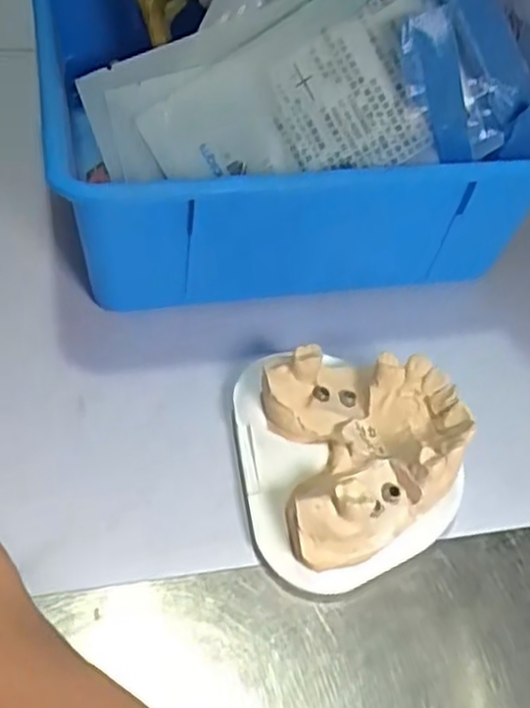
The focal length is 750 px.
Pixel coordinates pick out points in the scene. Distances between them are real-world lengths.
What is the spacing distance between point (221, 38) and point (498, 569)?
0.184 meters

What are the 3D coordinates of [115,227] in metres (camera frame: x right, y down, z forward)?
(-0.045, -0.038, 0.223)

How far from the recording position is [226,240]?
9.26 inches

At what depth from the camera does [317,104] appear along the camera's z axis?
0.803ft

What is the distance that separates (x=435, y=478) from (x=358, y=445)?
0.083 ft

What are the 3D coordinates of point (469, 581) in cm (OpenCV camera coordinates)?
(5.8, 6.5, 21.5)

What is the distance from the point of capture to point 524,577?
8.61 inches

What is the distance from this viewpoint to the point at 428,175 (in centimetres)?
22.7

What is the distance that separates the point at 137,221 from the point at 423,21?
0.106 m

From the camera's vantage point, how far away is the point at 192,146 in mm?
249

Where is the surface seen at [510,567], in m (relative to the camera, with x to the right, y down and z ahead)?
(0.071, 0.062, 0.220)

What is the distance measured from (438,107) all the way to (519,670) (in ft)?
0.546

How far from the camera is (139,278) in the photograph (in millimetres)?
248

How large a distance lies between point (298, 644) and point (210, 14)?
7.64 inches

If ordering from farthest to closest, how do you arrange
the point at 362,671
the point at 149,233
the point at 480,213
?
the point at 480,213, the point at 149,233, the point at 362,671

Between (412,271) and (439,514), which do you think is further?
(412,271)

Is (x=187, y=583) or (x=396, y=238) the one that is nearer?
(x=187, y=583)

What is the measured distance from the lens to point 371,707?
194 millimetres

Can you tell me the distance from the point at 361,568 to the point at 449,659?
0.105 feet

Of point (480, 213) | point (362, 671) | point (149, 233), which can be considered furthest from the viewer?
point (480, 213)

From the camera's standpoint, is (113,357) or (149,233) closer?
(149,233)

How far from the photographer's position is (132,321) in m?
0.259

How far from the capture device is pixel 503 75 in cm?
22.9
